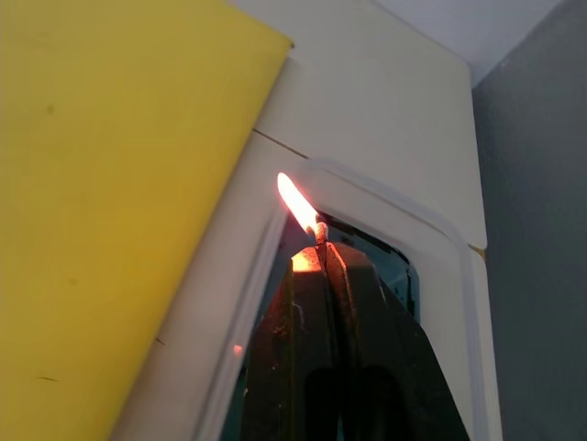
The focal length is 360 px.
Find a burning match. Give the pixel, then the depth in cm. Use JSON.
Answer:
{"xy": [320, 234], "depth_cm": 10.2}

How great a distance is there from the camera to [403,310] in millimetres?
72

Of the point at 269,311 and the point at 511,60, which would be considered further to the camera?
the point at 511,60

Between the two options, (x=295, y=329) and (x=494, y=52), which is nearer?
(x=295, y=329)

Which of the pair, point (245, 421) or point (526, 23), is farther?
point (526, 23)

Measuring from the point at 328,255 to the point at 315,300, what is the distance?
0.79 inches

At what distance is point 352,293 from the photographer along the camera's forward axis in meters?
0.07

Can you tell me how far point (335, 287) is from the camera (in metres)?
0.08

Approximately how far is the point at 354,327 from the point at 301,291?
13 mm

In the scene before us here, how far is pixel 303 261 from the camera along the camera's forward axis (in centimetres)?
8.4

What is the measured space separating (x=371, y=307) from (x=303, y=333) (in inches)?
0.56

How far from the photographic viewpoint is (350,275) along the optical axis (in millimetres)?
76

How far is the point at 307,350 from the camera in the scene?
0.199ft

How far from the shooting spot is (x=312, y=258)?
86 millimetres

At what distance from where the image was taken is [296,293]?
7.3 cm

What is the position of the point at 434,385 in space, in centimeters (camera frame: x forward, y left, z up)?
(6.0, -2.4, -2.8)

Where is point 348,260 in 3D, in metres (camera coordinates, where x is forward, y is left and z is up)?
(0.082, -0.012, -0.010)

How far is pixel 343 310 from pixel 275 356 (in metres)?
0.02
